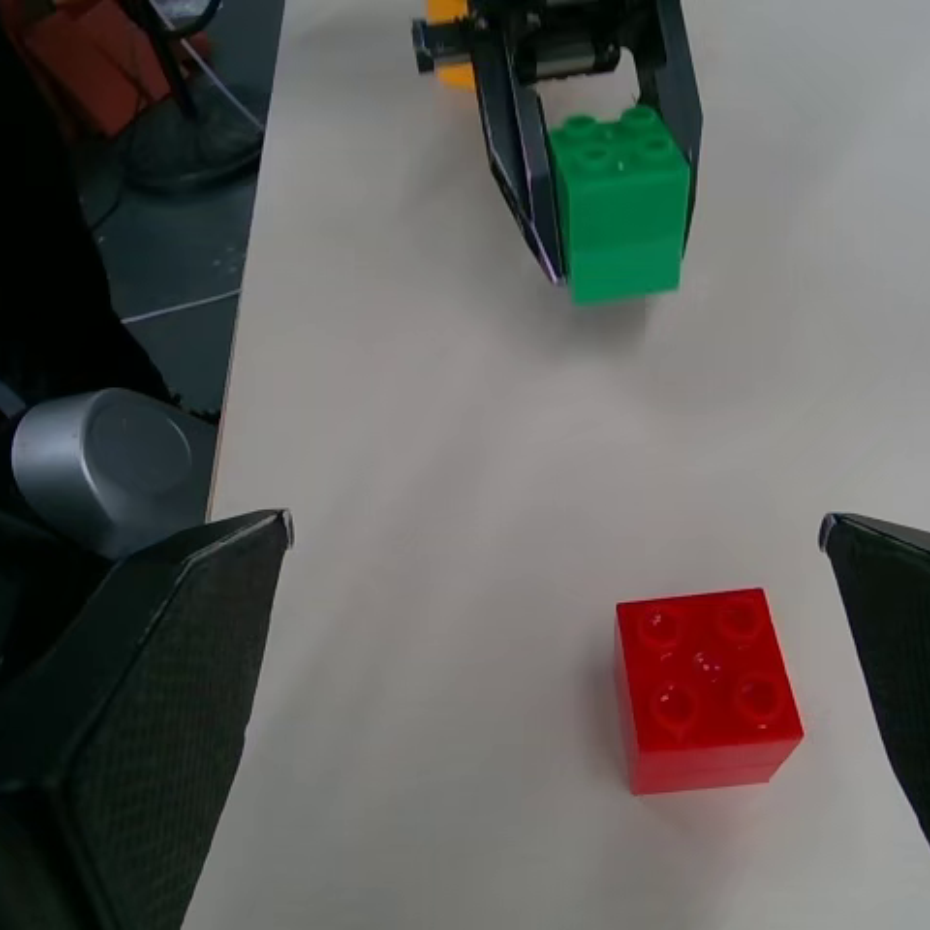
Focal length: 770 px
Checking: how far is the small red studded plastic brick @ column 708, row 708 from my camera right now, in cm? 13.8cm
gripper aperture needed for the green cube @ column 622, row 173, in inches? 1.3in
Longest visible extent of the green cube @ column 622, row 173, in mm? 46mm
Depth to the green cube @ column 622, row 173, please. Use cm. 19.0cm
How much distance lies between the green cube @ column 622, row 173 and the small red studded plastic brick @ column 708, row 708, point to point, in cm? 12.8cm
